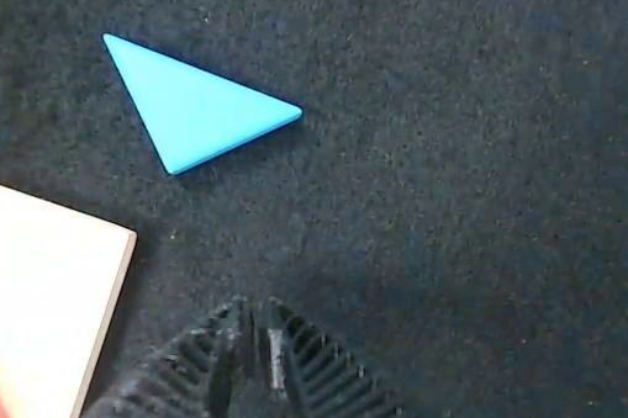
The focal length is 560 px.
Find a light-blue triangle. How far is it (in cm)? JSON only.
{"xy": [198, 109], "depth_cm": 12.8}
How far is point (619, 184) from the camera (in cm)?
14.5
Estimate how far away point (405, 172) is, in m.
0.141
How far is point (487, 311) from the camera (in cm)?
14.4
